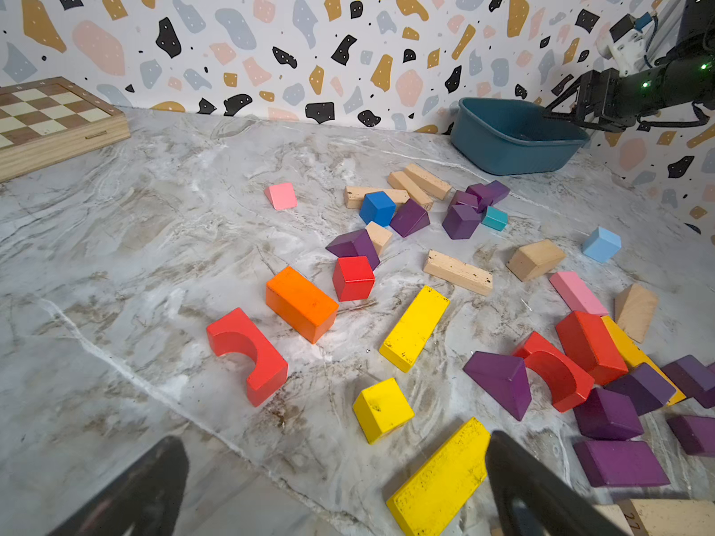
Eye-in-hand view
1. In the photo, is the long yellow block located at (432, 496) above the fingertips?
No.
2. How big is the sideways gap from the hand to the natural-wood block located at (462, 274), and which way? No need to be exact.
Around 135 millimeters right.
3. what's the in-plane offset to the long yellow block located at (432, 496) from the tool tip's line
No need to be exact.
Needs 59 millimeters right and 109 millimeters down to point at the long yellow block located at (432, 496).
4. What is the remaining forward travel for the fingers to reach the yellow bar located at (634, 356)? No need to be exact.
About 170 millimeters along the axis.
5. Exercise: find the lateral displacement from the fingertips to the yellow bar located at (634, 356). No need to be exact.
Just about 295 millimeters right.
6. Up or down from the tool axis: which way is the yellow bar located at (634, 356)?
In the end effector's frame, pointing straight at the yellow bar located at (634, 356) requires the gripper to move down.
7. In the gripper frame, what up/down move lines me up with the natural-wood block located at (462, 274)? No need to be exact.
The gripper's vertical error to the natural-wood block located at (462, 274), expressed in its own frame, is 56 millimeters down.
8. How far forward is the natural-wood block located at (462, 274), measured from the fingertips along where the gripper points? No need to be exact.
Estimated 228 millimeters.
